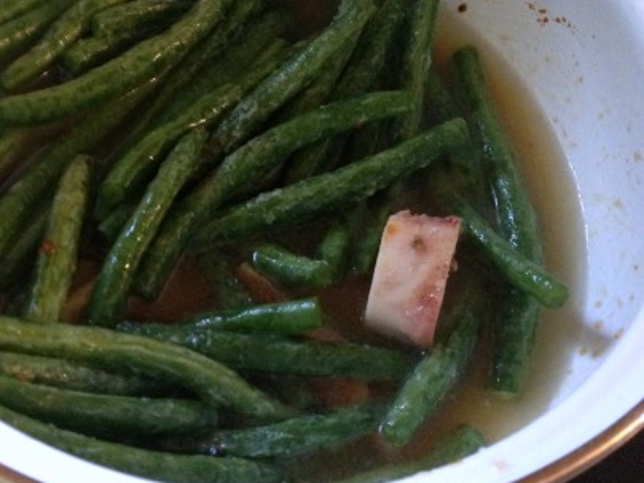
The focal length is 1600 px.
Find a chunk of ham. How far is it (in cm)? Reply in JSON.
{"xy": [412, 276], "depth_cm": 41.5}
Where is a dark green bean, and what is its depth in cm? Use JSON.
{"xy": [80, 351], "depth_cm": 38.0}
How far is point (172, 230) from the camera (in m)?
0.419
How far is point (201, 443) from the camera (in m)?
0.381
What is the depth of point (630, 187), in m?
0.442
